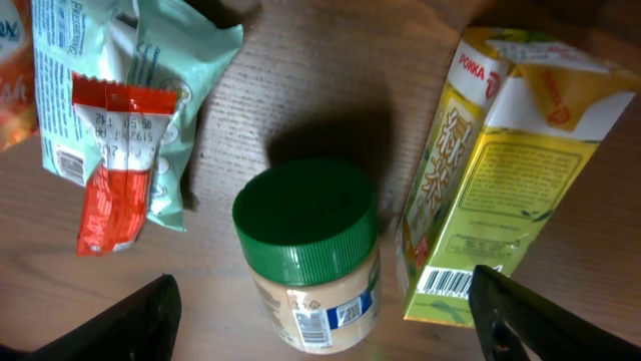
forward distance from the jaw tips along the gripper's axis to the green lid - 5 centimeters
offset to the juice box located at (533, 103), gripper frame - 7 centimeters right, 5 centimeters up, 3 centimeters forward
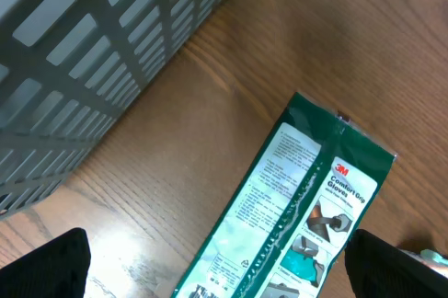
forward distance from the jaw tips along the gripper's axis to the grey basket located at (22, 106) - 5 centimeters
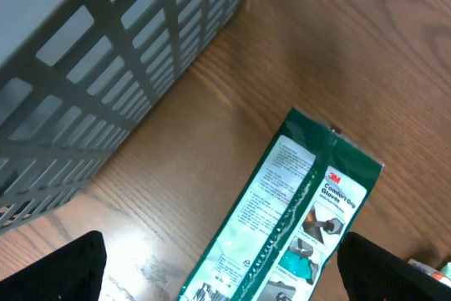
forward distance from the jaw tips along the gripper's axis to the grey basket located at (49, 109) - 5 centimeters
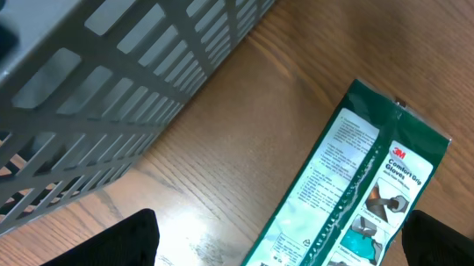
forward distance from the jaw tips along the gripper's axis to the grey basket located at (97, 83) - 5 centimeters
